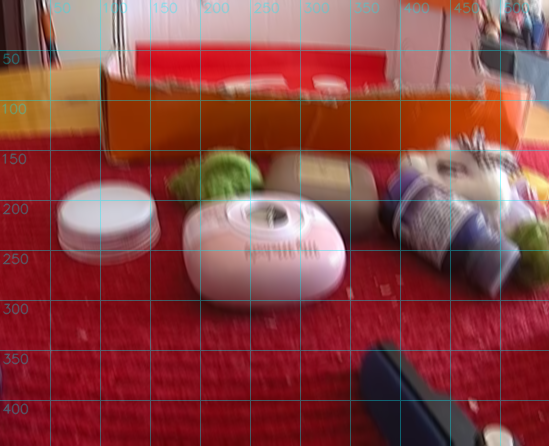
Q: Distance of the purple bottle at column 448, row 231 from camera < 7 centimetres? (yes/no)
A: no
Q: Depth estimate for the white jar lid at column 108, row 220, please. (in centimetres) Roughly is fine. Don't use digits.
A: fifteen centimetres
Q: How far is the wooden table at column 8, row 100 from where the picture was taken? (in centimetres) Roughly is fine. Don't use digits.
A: thirty-two centimetres
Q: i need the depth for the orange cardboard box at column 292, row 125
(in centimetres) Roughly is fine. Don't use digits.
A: twenty-one centimetres
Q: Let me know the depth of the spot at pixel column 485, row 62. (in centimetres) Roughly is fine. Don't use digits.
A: ninety-seven centimetres
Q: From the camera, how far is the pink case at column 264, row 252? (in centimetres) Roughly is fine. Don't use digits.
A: twelve centimetres
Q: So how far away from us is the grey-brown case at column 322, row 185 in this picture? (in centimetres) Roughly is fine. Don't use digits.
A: seventeen centimetres
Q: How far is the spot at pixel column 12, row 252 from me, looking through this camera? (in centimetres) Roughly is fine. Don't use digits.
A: fourteen centimetres
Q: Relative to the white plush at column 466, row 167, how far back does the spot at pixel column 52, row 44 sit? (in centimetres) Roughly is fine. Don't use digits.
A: ninety-one centimetres
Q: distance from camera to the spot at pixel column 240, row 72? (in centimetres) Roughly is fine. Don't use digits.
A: thirty-nine centimetres
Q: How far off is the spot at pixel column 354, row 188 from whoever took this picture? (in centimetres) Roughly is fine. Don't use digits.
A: seventeen centimetres
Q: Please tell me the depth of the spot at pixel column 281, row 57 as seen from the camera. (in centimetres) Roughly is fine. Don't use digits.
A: forty centimetres
